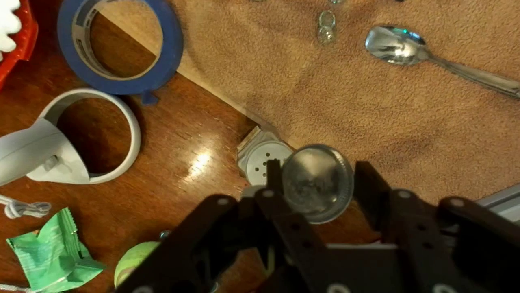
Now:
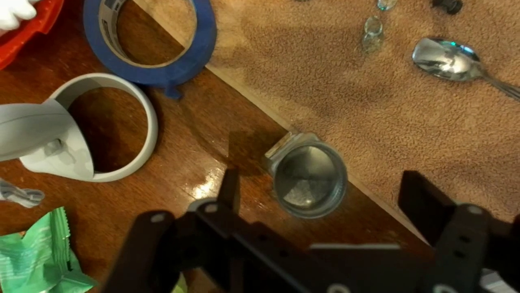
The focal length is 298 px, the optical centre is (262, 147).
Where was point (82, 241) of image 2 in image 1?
[88, 233]
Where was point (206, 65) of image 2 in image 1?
[177, 69]
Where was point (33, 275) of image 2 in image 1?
[51, 266]
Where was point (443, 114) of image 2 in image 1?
[395, 96]
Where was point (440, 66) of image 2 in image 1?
[390, 52]
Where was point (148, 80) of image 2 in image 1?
[126, 91]
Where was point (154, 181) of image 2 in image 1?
[143, 177]
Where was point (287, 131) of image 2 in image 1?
[256, 123]
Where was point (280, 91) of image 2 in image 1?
[247, 88]
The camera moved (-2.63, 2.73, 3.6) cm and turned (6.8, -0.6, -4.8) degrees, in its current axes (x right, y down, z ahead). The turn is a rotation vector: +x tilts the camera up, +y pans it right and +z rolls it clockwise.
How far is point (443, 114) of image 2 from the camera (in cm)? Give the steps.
In image 1: (395, 96)
Lens distortion: small
With the camera's turn undone = (395, 96) rotated by (-6.8, 0.6, 4.8) degrees = (400, 143)
Shift in x = 400 − 443 = -43 px
Pixels from centre = 400 − 262 = 138 px
Depth = (focal length × move right − pixels from centre × move ahead) ÷ shift = (298 × (-2.63) − 138 × 3.6) ÷ (-43) = (-783.74 − 496.8) ÷ (-43) = -1280.54 ÷ (-43) = 29.8 cm
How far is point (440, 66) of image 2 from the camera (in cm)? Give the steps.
In image 1: (390, 52)
Lens distortion: small
With the camera's turn undone = (390, 52) rotated by (-6.8, 0.6, 4.8) degrees = (396, 100)
Shift in x = 396 − 440 = -44 px
Pixels from centre = 396 − 262 = 134 px
Depth = (focal length × move right − pixels from centre × move ahead) ÷ shift = (298 × (-2.63) − 134 × 3.6) ÷ (-44) = (-783.74 − 482.4) ÷ (-44) = -1266.14 ÷ (-44) = 28.8 cm
